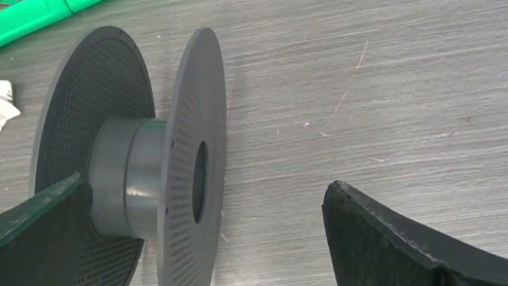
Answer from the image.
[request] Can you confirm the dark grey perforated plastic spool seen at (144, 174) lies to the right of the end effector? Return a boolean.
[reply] False
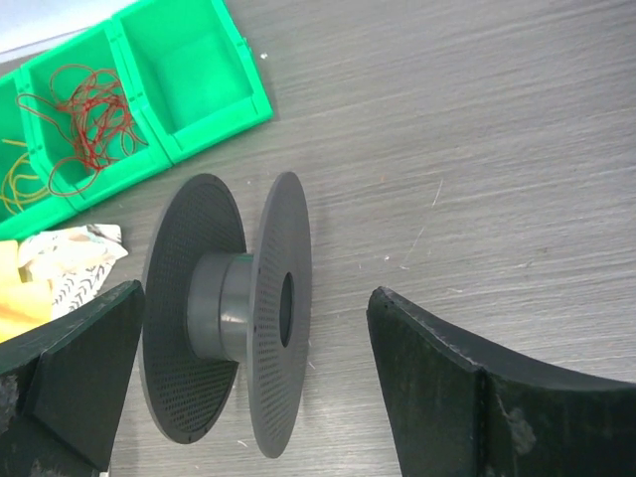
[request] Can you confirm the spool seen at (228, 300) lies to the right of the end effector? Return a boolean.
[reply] False
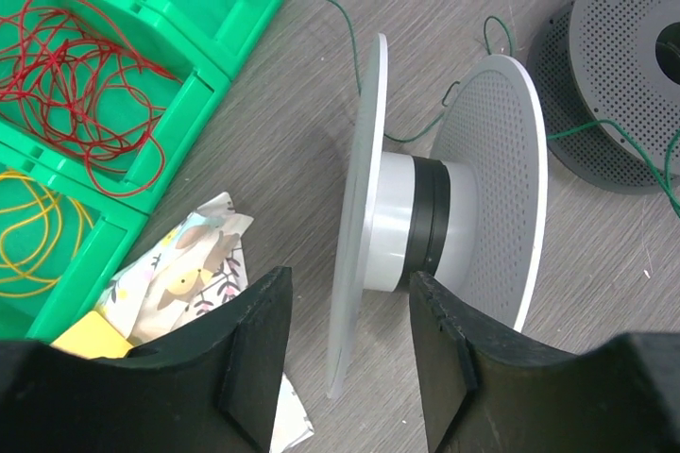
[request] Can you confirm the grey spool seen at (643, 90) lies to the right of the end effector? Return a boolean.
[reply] True
